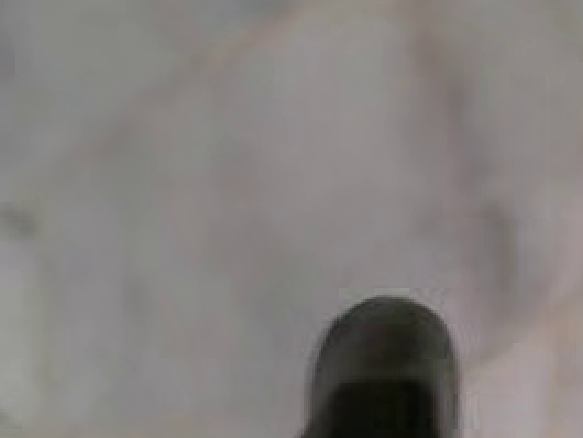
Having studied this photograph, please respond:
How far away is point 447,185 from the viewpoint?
67.2 cm

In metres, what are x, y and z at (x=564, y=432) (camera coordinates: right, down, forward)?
(0.199, 0.157, 0.615)

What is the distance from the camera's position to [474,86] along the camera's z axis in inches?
26.97

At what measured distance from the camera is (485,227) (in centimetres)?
66.1

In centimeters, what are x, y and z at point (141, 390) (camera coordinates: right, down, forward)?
(-11.2, 13.1, 67.9)

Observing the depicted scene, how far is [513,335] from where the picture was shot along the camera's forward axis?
0.64 meters

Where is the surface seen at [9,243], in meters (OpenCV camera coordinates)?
(-0.216, 0.022, 0.730)

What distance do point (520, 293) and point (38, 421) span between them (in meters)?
0.38

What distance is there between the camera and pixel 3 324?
712mm

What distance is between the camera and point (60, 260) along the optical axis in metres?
0.72

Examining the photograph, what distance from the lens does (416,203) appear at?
0.67m

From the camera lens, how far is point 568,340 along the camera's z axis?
2.070ft

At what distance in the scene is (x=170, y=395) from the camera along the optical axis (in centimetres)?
67.4
